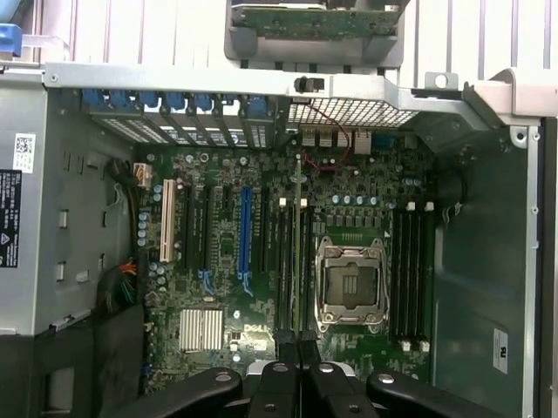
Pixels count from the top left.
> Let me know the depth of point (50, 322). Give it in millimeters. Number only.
237
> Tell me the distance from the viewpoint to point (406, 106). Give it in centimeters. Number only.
24.2
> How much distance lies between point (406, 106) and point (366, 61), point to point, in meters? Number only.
0.183
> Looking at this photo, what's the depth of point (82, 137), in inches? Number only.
10.5
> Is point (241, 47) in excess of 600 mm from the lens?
no
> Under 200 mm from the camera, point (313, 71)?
no
